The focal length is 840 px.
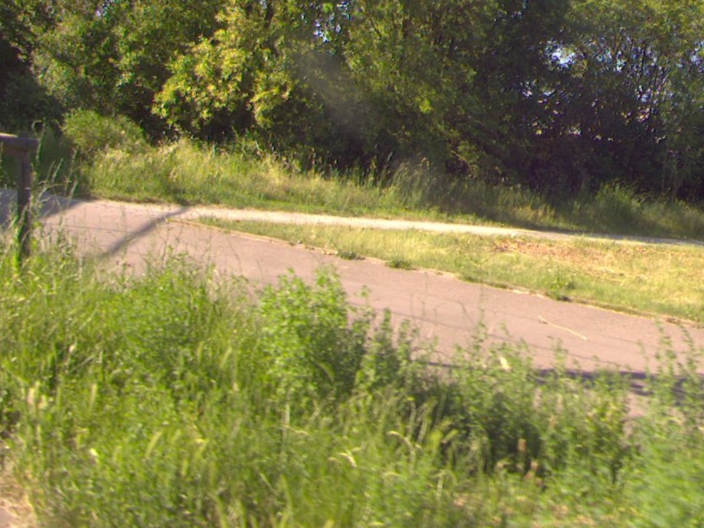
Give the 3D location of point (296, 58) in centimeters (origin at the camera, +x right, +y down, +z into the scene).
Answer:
(-115, -417, 1810)

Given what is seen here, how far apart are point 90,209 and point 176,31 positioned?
816 centimetres

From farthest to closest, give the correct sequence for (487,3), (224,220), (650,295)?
(487,3) → (224,220) → (650,295)

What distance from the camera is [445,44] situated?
23.5 meters

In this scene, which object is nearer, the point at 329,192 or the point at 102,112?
the point at 329,192

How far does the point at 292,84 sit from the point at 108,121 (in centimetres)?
363

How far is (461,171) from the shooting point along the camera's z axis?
2418cm

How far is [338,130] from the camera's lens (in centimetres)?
1888

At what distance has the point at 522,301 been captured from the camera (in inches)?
336

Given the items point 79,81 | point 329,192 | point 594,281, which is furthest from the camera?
point 79,81

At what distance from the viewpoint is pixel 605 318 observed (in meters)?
8.01

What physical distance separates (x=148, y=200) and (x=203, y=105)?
15.9ft

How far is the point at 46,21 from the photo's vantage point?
22983mm

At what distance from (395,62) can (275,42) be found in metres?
3.63

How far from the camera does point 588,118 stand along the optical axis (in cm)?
2575

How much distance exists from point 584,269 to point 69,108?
1310 cm

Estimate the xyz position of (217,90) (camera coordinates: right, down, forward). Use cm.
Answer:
(-287, -369, 1919)

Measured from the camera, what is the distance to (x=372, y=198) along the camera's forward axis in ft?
57.4

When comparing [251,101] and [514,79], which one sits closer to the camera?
[251,101]

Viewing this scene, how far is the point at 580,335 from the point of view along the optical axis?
23.4 feet

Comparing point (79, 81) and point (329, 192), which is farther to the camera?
point (79, 81)

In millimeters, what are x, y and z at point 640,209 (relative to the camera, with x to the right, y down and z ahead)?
(7766, -1380, 21883)

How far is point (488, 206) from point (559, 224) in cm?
173
